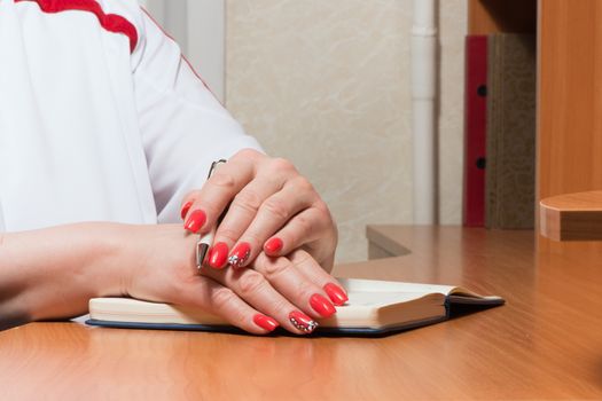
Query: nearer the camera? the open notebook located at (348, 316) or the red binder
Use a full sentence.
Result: Comparing the open notebook located at (348, 316) with the red binder, the nearer to the camera is the open notebook.
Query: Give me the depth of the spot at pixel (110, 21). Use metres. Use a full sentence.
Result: In this image, the depth of the spot at pixel (110, 21) is roughly 1.73 m.
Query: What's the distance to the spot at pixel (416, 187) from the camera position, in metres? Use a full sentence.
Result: The image puts the spot at pixel (416, 187) at a depth of 2.71 m.
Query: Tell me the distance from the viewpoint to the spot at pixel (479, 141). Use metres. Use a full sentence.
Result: The spot at pixel (479, 141) lies at roughly 2.64 m from the camera.
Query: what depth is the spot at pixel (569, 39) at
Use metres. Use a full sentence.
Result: The spot at pixel (569, 39) is at a depth of 2.00 m.
